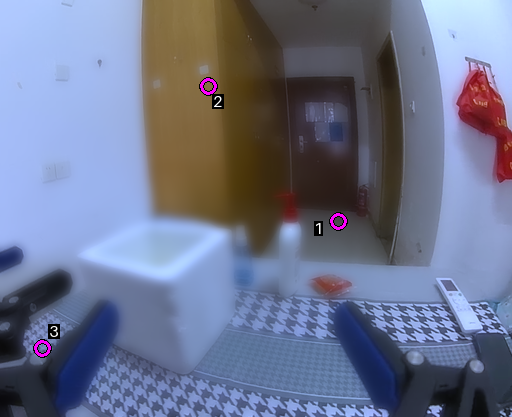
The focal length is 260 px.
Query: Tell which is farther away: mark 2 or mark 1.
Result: mark 1
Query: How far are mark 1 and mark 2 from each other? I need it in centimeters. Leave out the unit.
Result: 255.9
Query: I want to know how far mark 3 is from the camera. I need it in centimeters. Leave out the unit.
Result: 29.0
